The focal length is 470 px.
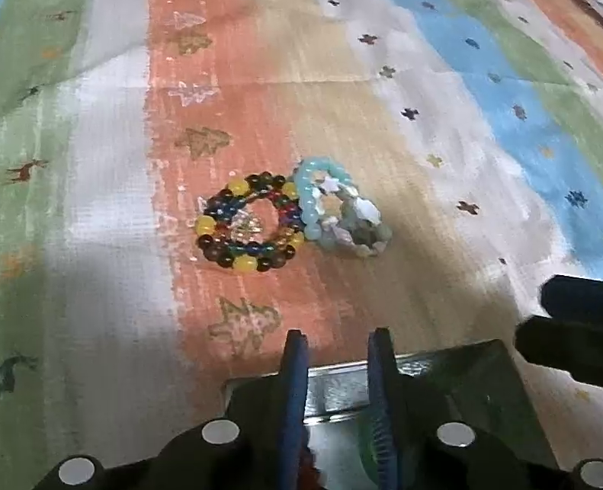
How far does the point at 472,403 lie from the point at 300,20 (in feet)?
1.402

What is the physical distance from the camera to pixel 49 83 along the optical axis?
34.8cm

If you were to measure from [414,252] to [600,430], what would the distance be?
0.579 ft

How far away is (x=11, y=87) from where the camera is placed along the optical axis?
350 mm

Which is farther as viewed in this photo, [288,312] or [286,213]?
[286,213]

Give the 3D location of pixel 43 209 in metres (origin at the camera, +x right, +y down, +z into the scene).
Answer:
(-0.179, -0.023, 0.288)

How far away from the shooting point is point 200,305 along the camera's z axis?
10.61 inches

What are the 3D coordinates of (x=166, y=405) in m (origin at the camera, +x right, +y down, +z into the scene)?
(-0.072, 0.084, 0.231)

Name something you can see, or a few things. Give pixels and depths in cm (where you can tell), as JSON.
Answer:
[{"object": "multi-coloured bead bracelet", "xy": [205, 228]}, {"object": "striped cloth", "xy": [40, 202], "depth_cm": 29.1}]

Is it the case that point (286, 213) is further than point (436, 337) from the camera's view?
Yes

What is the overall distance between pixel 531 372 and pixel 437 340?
65mm

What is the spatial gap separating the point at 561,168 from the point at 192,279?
0.360m

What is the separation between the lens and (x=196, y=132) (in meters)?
0.350

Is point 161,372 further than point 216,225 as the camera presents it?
No

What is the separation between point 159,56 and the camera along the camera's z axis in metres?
0.389

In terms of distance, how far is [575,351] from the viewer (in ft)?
0.405

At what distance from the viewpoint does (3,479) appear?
18.1 centimetres

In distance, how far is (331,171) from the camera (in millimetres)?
350
